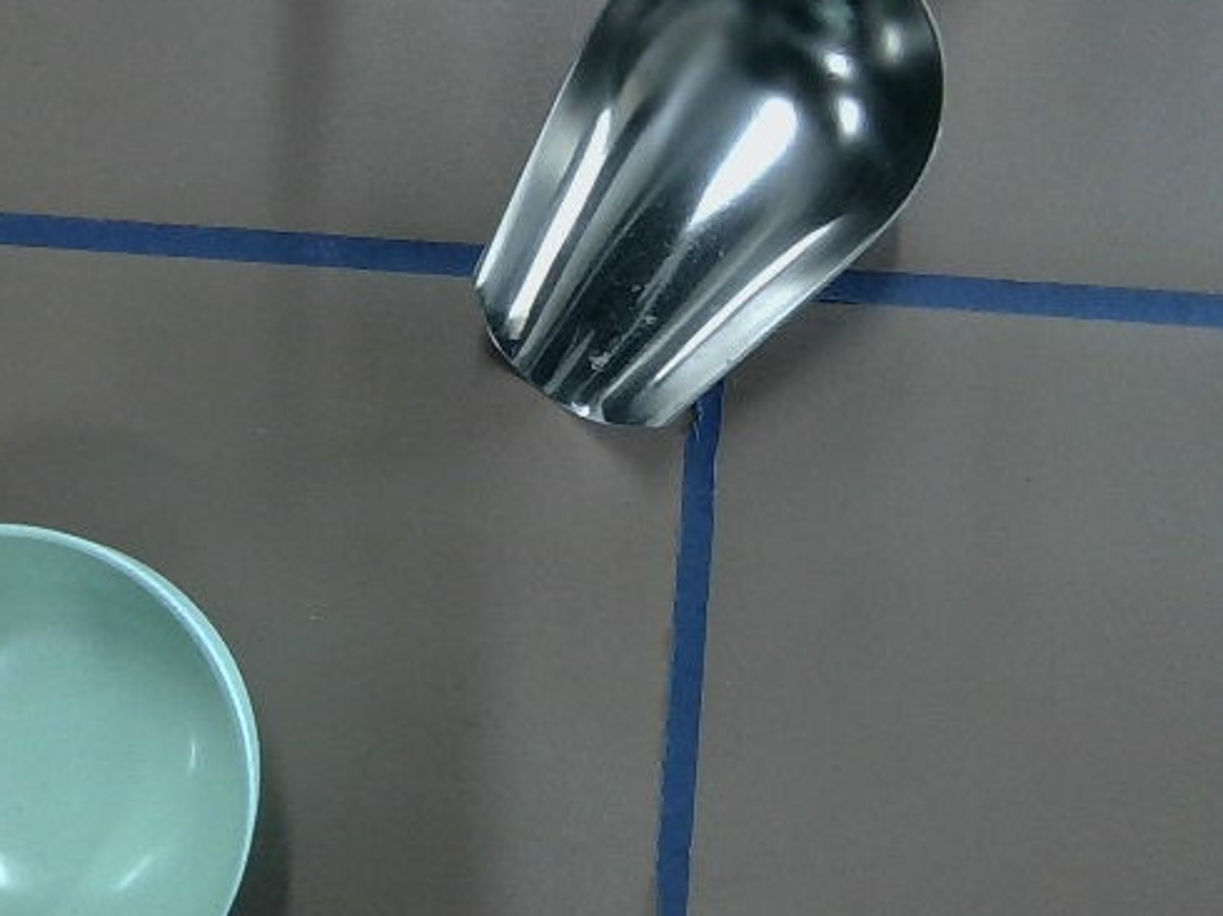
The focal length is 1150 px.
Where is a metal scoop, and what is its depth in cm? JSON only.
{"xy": [740, 131], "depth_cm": 32.2}
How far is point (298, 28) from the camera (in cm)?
35.6
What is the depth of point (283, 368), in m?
0.352
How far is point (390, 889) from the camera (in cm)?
34.5
